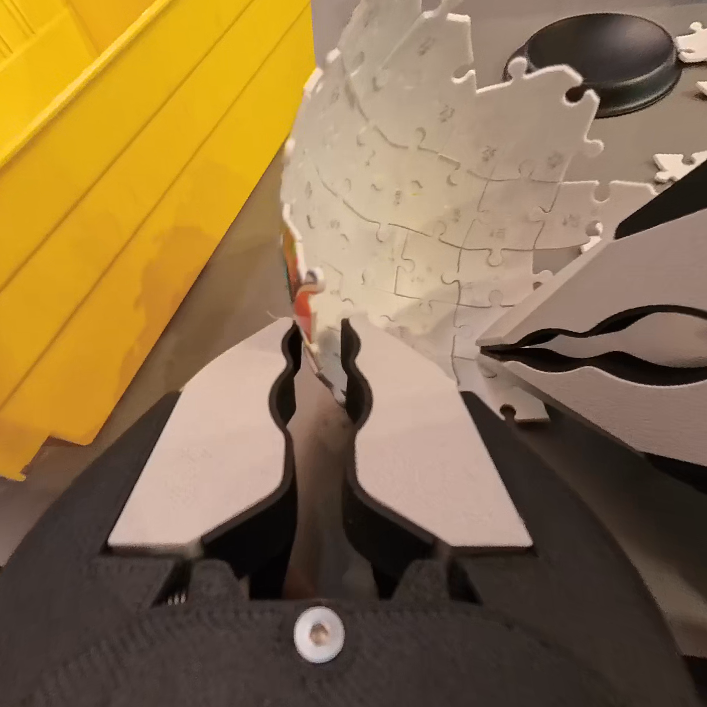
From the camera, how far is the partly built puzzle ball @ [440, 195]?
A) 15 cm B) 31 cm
A)

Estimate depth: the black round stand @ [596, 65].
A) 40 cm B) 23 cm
B)

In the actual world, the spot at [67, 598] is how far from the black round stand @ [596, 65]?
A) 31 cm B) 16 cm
A)

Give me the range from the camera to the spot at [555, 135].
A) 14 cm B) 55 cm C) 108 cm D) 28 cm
A)

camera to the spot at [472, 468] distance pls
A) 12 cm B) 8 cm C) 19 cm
B)

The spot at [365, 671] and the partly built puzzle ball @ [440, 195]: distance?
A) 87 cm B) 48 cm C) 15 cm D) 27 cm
C)

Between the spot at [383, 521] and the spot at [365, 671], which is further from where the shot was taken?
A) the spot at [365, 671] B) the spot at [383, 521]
B)

